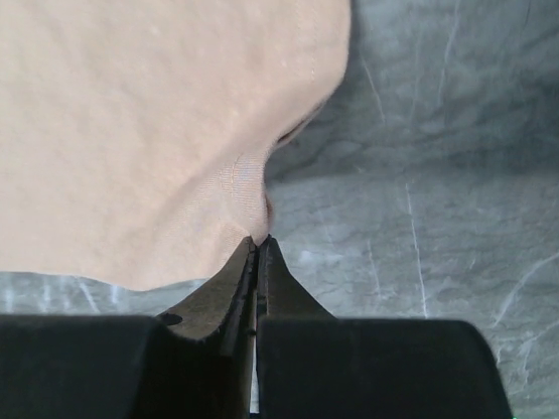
Work out how far point column 547, row 311 is from the camera's viewpoint. Answer: Roughly 20 centimeters
Checking: how far is point column 234, row 237 from my camera right now? Answer: Roughly 21 centimeters
Compute the depth of point column 466, row 190 in camera coordinates. Answer: Roughly 18 centimeters
From the camera, how far is point column 302, row 64? Answer: Roughly 17 centimeters
Under 40 centimeters from the camera, point column 86, row 89? (Y/N) Answer: Y
In the actual world, point column 32, row 285 is how far from point column 234, row 237? Answer: Roughly 15 centimeters
Does point column 32, row 285 or point column 152, row 90 sit farther from the camera? Answer: Point column 32, row 285
Distance of point column 302, row 64 relative to point column 547, row 311? Answer: Roughly 18 centimeters
